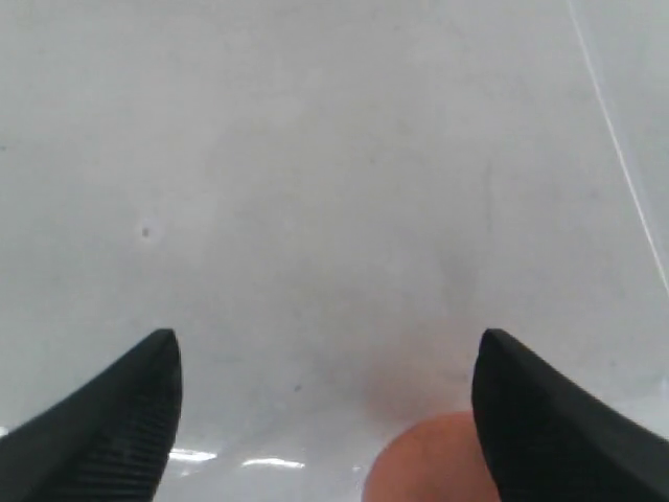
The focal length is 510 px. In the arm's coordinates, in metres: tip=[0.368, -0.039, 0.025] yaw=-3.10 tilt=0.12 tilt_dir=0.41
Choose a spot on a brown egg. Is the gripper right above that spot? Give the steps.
Brown egg: pixel (433, 464)
Where the gripper would land: (342, 292)
Offset right in the image: about 0.026 m
Offset up in the image: about -0.023 m
Image right, in the arm's axes = (cos(yaw), sin(yaw)) = (cos(-3.10), sin(-3.10)) = (-0.999, -0.042)
Image up, in the arm's axes = (-sin(yaw), cos(yaw)) = (0.042, -0.999)
Move = offset right * image right + offset up * image up = 0.026 * (-0.999, -0.042) + (-0.023) * (0.042, -0.999) = (-0.027, 0.022) m
Goal = tip + move = (0.368, -0.039) + (-0.027, 0.022) = (0.341, -0.017) m
Length of the move = sqrt((-0.027)^2 + 0.022^2) = 0.035 m
Lined up (within 0.02 m)? 0.035 >= 0.02, so no
